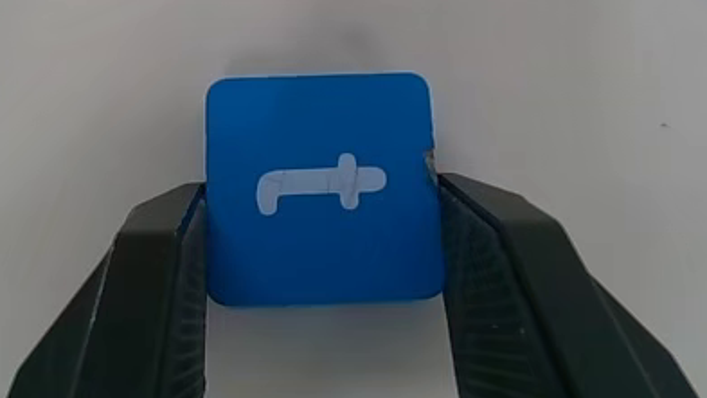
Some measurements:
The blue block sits 94 mm from the camera.
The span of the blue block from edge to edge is 30 mm.
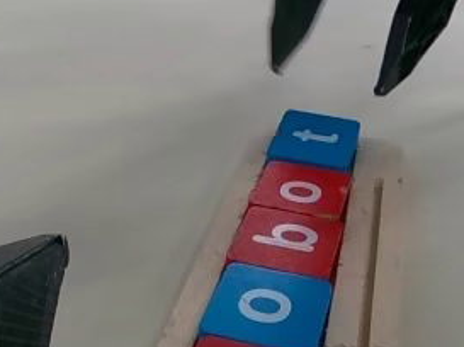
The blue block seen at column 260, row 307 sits 197 mm from the camera.
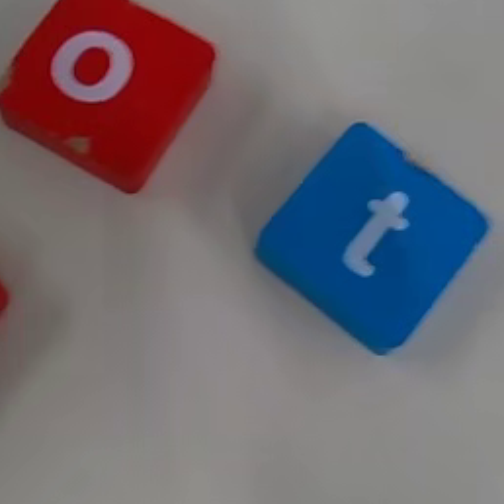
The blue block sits 149 mm from the camera.
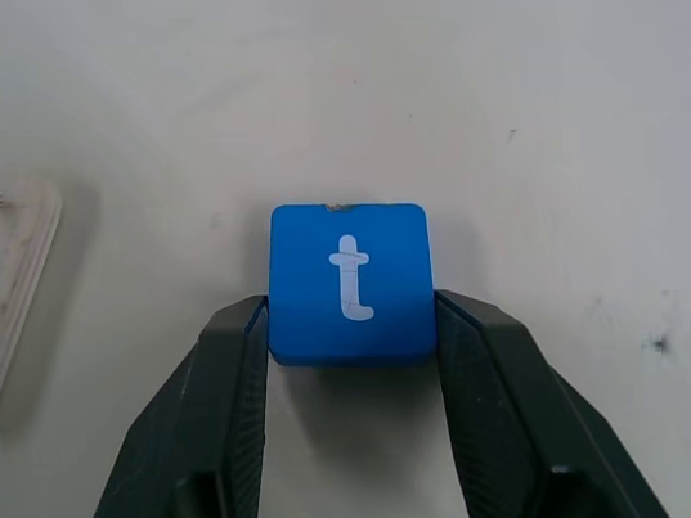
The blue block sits 100 mm from the camera.
